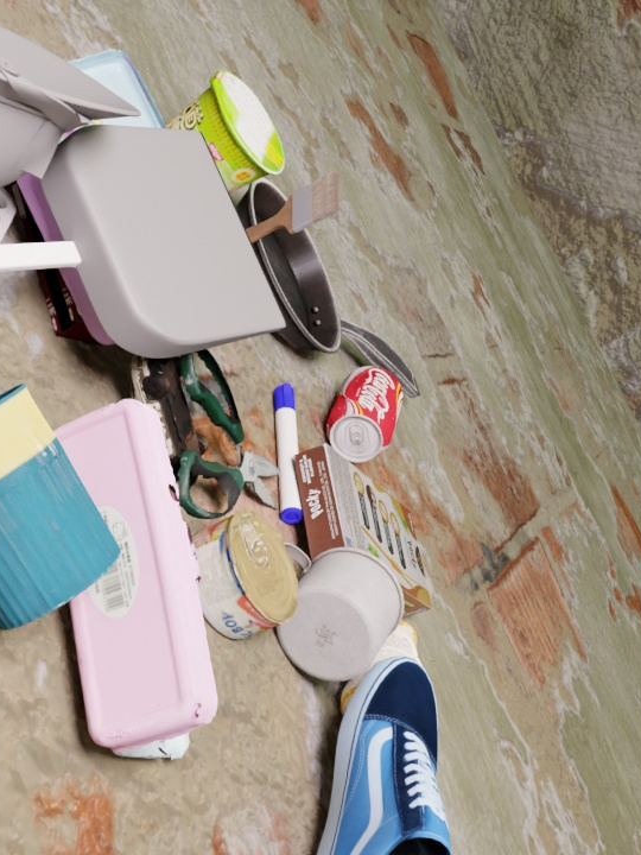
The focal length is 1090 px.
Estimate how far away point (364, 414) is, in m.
1.040
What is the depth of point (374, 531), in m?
0.952
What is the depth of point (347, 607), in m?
0.800
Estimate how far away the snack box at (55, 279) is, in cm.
78.5
